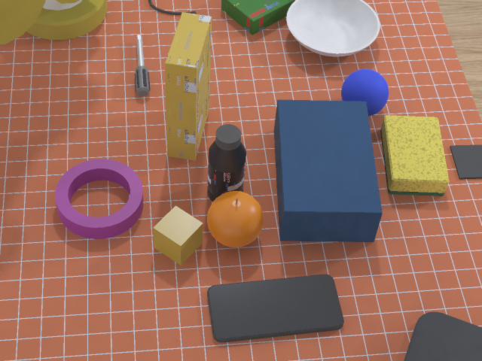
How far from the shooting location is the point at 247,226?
40.43 inches

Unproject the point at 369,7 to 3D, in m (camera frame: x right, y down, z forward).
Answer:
(0.191, -0.257, 1.309)

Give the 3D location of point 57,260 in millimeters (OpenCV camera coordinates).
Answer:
(-218, 95, 1045)

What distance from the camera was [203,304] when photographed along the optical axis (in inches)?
40.04

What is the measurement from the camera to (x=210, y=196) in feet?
3.634

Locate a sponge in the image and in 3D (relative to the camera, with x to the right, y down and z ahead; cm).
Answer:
(413, 156), at (22.3, -3.2, 113.4)

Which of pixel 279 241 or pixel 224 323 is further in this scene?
pixel 279 241

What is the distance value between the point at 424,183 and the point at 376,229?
0.335 feet

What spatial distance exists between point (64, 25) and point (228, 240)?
1.431ft

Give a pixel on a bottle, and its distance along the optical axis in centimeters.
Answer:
(226, 162), 104.4 centimeters

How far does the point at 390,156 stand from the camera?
113.2cm

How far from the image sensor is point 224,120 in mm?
1197

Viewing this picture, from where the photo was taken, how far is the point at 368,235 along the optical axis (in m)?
1.072

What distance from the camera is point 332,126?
3.665ft

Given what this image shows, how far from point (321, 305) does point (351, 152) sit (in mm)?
200

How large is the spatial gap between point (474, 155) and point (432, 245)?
165mm

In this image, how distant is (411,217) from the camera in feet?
3.644

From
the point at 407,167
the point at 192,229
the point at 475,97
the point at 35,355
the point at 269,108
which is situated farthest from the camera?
the point at 475,97

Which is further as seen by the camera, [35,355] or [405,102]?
[405,102]
